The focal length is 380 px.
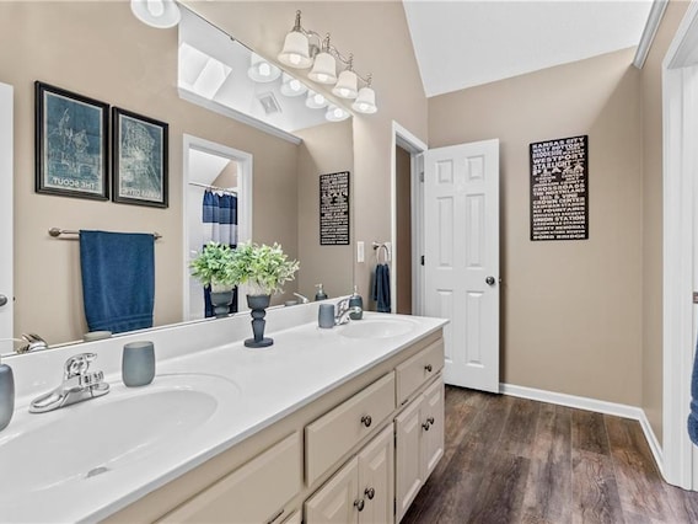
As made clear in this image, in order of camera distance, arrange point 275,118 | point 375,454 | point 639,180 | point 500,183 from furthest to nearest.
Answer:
point 500,183, point 639,180, point 275,118, point 375,454

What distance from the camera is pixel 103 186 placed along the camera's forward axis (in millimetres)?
1099

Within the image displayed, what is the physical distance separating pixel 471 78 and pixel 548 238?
150 cm

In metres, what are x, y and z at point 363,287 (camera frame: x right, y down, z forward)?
(0.09, 0.16, 2.46)

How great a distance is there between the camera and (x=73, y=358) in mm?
924

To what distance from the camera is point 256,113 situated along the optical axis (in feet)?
5.36

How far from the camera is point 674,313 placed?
6.21ft

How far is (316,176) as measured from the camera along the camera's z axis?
1.96m

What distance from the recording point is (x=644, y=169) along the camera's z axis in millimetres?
2538

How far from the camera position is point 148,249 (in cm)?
123

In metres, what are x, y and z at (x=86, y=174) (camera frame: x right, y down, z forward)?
(-0.74, -0.25, 1.06)

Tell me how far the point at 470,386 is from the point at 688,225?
6.30ft

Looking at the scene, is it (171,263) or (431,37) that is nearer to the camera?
(171,263)

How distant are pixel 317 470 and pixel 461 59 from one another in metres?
3.25

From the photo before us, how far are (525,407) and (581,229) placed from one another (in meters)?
1.40

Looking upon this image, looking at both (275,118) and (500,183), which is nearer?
(275,118)

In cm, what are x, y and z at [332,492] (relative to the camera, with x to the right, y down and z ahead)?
(-5, 64, 105)

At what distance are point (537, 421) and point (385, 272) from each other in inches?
58.3

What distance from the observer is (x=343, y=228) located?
2.18 metres

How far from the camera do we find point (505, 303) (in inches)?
124

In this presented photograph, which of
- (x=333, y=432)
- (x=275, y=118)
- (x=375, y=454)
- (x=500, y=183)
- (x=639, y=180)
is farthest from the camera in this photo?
(x=500, y=183)

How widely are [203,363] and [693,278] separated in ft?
7.30

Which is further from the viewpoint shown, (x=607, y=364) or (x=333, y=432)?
(x=607, y=364)
